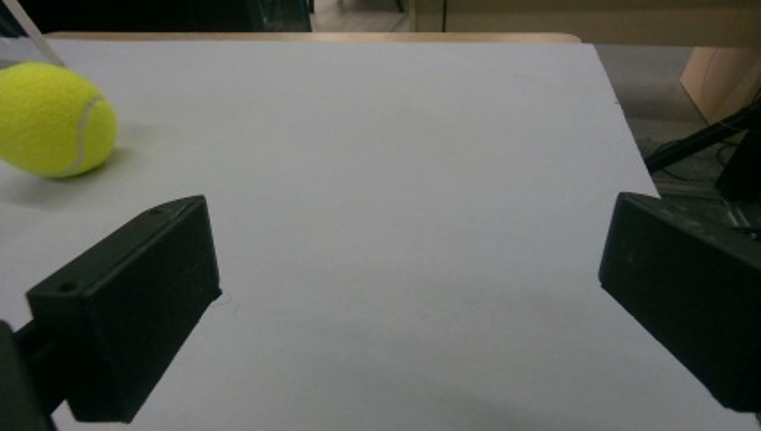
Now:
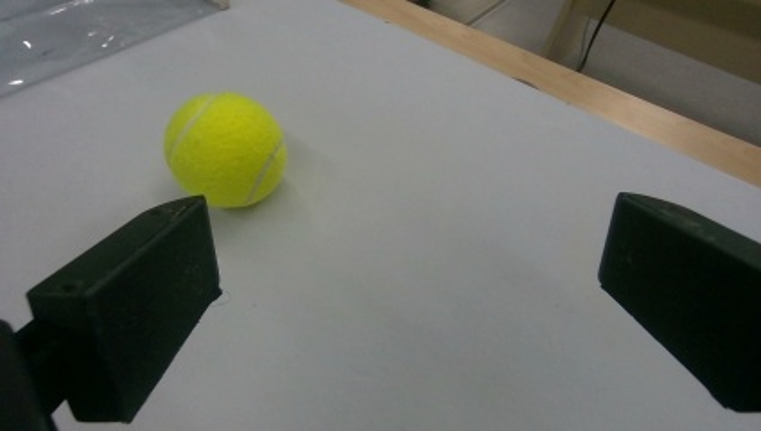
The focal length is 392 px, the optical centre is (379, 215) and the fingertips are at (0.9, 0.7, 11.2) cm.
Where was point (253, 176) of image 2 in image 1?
[75, 138]
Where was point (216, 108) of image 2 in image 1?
[18, 74]
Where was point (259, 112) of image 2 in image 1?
[69, 75]
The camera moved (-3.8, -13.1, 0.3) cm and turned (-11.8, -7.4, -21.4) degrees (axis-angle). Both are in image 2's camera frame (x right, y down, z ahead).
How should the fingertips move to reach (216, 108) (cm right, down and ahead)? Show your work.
In image 1: (18, 74)
Lens distortion: small
Without the rotation = (18, 74) rotated by (11.8, 7.4, 21.4) degrees = (152, -127)
Parallax in y = -127 − 108 = -235 px
Pixels from centre = -127 − 215 = -342 px
Depth = (focal length × move down − pixels from centre × move ahead) / parallax = (392 × (-13.1) − (-342) × 0.3) / (-235) = (-5135.2 − (-102.6)) / (-235) = -5032.6 / (-235) = 21.4 cm
Right of the camera = (x − centre x) × depth / focal length = (216 − 379) × 21.4 / 392 = -8.9 cm
Down from the camera = (y − centre y) × depth / focal length = (108 − 215) × 21.4 / 392 = -5.8 cm
Offset = (right, down, depth) − fingertips = (-8.9, -5.8, 21.4) − (0.9, 0.7, 11.2) = (-9.8, -6.5, 10.2) cm
Would the fingertips close on that exact spot? no
